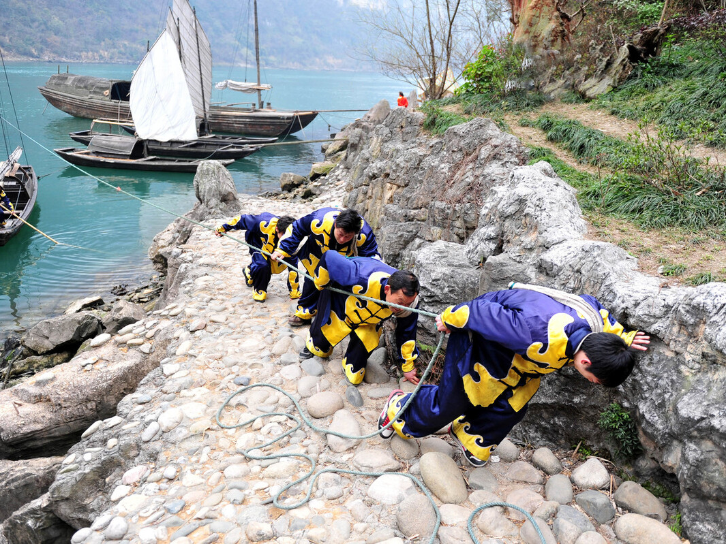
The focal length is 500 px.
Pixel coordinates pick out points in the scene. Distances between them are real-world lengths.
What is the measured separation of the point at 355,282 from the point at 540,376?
1521 millimetres

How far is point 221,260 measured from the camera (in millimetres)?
7656

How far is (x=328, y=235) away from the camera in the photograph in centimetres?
489

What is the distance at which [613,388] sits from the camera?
3.17 m

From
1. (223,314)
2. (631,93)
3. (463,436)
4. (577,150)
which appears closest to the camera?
(463,436)

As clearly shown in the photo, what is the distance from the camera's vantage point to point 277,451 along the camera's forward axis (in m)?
3.57

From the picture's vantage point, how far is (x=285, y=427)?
3814 millimetres

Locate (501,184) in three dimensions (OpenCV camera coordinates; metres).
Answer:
(1.54, -0.97, 5.61)

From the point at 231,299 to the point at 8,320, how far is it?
608 centimetres

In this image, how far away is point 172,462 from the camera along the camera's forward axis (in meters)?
3.54

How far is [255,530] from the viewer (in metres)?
2.89

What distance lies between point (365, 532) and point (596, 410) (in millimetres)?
1650

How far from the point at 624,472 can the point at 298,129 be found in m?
28.4

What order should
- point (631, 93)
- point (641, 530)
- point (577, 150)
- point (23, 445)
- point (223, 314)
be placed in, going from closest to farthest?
point (641, 530)
point (23, 445)
point (223, 314)
point (577, 150)
point (631, 93)

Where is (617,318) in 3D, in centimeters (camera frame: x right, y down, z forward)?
(157, 29, 312)

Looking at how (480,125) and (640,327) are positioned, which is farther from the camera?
(480,125)

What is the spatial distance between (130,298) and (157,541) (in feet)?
23.5

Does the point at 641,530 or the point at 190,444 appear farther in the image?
the point at 190,444

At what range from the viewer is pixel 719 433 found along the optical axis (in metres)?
2.46

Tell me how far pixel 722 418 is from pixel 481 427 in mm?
1251

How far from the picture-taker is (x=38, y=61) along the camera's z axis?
202ft

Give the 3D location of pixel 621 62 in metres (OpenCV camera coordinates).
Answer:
(4.45, -3.62, 8.75)

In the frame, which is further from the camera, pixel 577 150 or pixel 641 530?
pixel 577 150
